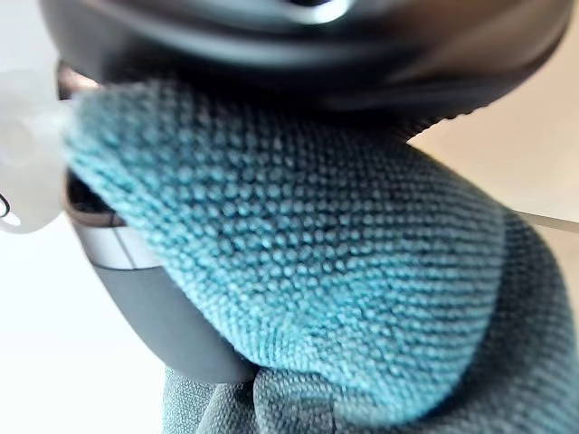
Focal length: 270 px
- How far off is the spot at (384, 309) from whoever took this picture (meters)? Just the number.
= 0.056
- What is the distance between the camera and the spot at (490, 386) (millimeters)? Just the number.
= 61
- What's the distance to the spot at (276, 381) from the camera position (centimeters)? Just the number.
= 6.1
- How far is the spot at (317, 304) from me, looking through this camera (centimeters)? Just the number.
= 5.5
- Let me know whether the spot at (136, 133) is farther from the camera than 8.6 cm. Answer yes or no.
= no
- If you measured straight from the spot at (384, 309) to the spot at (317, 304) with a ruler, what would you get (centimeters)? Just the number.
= 1.4
